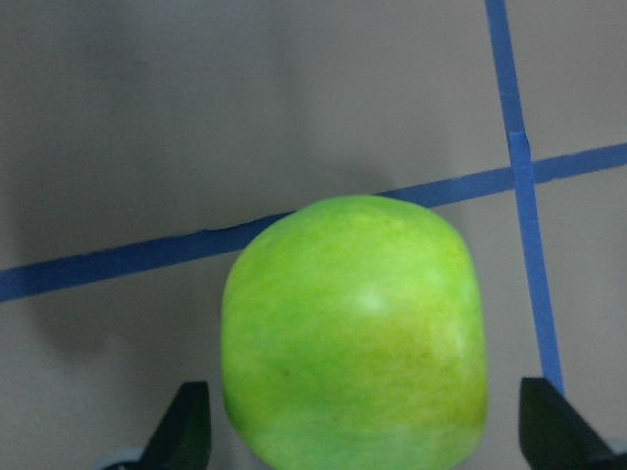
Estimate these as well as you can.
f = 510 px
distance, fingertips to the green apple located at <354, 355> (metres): 0.052
